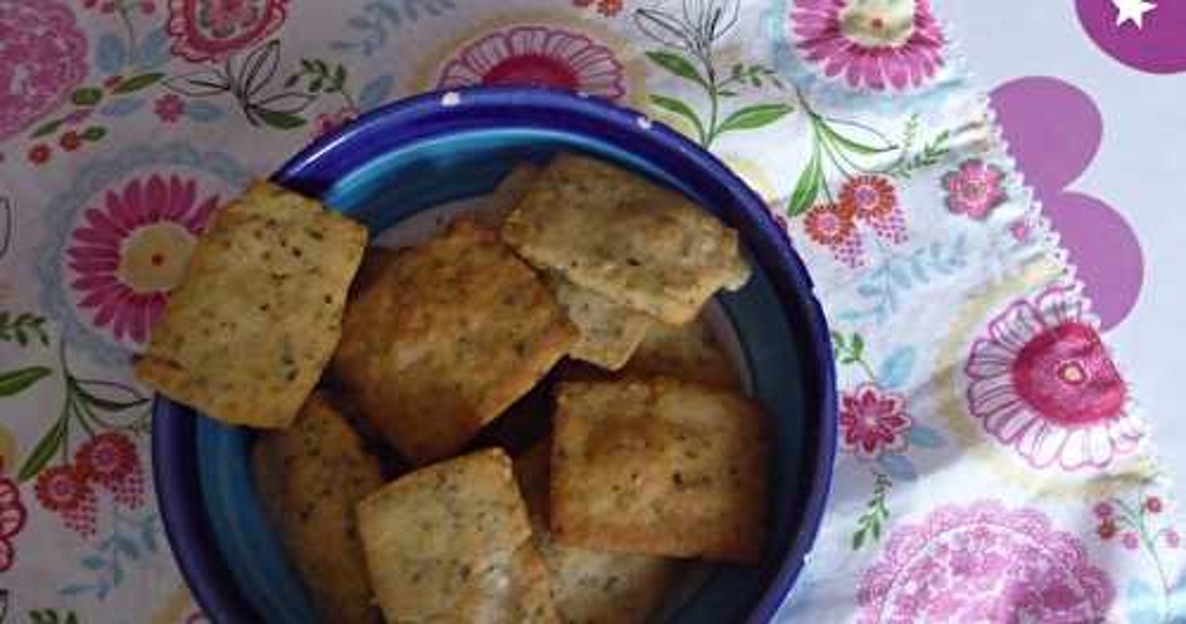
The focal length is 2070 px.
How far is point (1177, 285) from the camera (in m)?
0.49
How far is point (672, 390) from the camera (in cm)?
44.3
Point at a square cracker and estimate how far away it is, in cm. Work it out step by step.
Location: (257, 309)
Edge pixels: (200, 409), (316, 202)
Apparent span = √((316 − 200)² + (409 − 202)²) = 237 px
Actual span ≈ 5.0 cm
Depth = focal length × actual span ÷ apparent span = 2070 × 5.0 ÷ 237 = 43.7 cm
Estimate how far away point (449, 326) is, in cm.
44.3
